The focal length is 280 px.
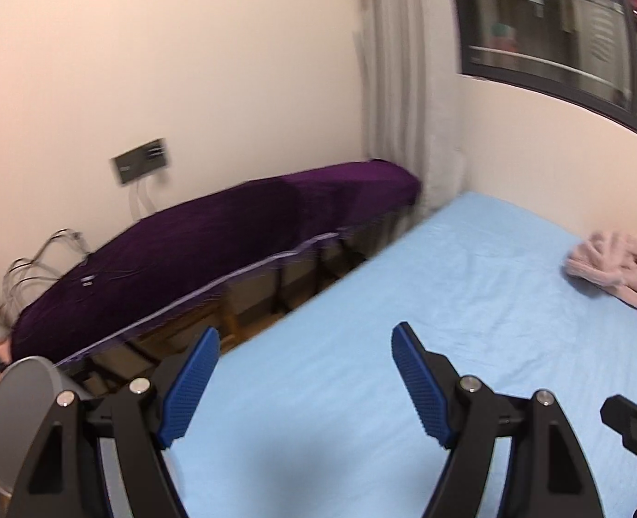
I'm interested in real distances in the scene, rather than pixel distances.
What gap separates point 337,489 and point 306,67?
122.4cm

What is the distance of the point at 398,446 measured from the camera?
1.261 feet

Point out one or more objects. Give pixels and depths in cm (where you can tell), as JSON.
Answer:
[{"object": "purple cover", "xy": [220, 242], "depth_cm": 68.9}, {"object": "crumpled pink cloth", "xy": [616, 270]}, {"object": "window", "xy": [556, 38]}, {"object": "curtain", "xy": [400, 93], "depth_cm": 96.5}, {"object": "light blue bed", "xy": [349, 363], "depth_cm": 53.3}]

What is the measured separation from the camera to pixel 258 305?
1271 mm

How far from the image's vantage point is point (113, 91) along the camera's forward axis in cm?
53.2

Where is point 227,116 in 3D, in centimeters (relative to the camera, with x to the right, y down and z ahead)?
(-29.0, -46.6, 80.2)

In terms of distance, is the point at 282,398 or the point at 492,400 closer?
the point at 492,400

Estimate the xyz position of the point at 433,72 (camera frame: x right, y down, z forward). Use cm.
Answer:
(43.0, -67.5, 80.3)

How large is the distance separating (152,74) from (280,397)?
0.901 meters

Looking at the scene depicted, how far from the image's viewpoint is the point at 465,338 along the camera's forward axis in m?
0.538

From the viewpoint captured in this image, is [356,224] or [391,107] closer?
[356,224]

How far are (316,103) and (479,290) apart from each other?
2.896 ft

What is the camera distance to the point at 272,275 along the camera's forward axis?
1.229 metres

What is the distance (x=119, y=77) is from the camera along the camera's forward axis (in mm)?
523

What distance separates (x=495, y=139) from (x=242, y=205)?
1.006 meters

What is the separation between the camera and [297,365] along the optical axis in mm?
540

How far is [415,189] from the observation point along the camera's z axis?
1097 millimetres
